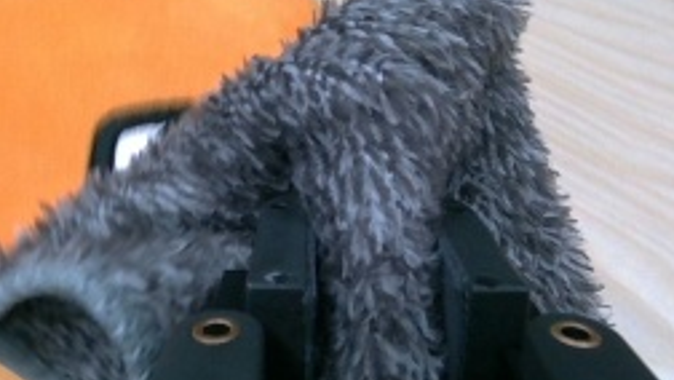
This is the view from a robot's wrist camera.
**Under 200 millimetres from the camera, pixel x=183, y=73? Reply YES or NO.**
YES

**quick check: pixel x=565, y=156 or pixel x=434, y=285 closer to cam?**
Looks like pixel x=434, y=285.

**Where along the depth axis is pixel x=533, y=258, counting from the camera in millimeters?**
Its depth is about 99 millimetres.

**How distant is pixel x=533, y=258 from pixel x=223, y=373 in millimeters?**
Roughly 60 millimetres in a straight line.

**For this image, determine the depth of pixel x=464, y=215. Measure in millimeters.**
Somewhere near 90 millimetres.

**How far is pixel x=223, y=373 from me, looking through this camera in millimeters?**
61 millimetres or so.

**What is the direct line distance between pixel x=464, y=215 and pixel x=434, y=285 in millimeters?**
Somewhere around 14 millimetres.

